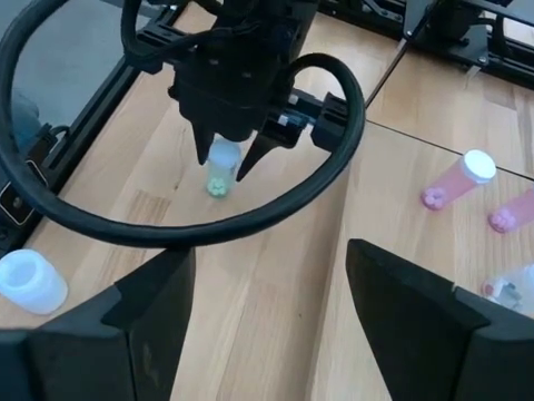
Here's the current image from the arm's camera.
### How far is it from the fingertips to the tiny pink bottle at <470, 173>? Report lengths in millimetres. Answer in a sentence.
The tiny pink bottle at <470, 173> lies roughly 245 millimetres from the fingertips.

